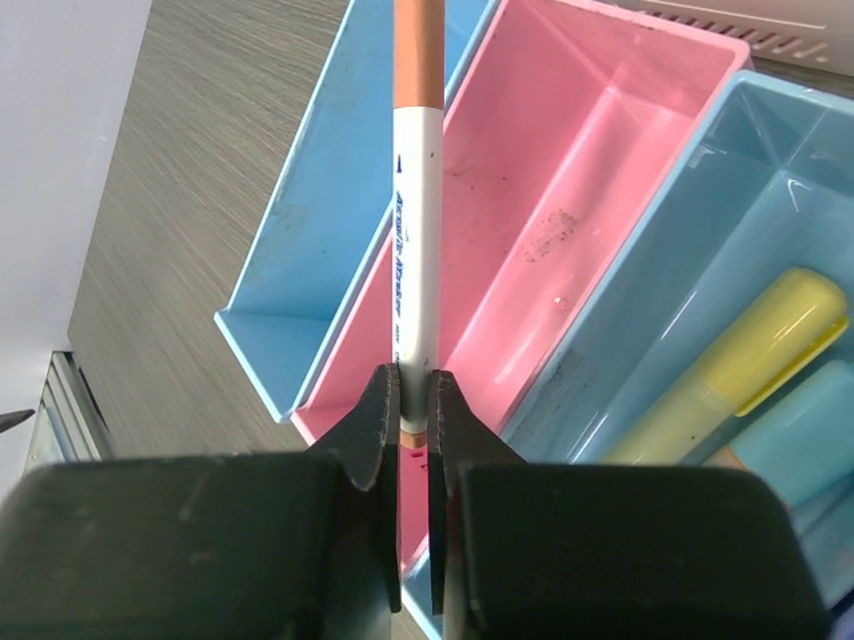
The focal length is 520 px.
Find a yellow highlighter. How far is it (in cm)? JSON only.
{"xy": [747, 375], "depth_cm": 14.9}
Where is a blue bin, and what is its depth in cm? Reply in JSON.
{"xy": [334, 200], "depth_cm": 24.6}
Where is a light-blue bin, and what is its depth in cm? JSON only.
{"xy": [781, 160], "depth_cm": 15.6}
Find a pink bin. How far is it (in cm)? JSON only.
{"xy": [574, 200], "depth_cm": 21.0}
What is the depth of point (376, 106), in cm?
23.1
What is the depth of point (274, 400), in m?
0.20
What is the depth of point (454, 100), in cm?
16.4
